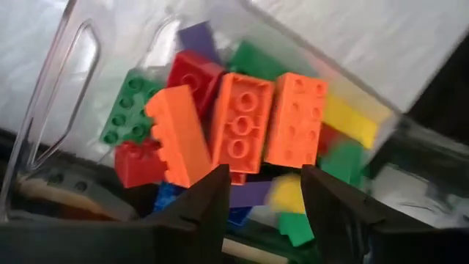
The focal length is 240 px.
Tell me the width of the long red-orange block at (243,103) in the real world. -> Looks like 3.8 centimeters.
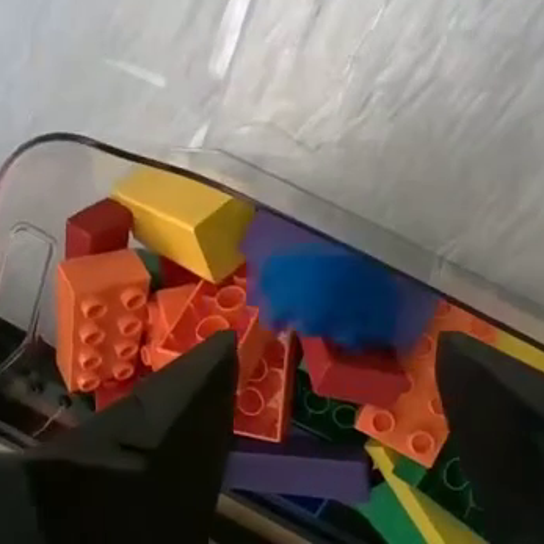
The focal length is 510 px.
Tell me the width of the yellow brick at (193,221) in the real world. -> Looks like 3.3 centimeters.
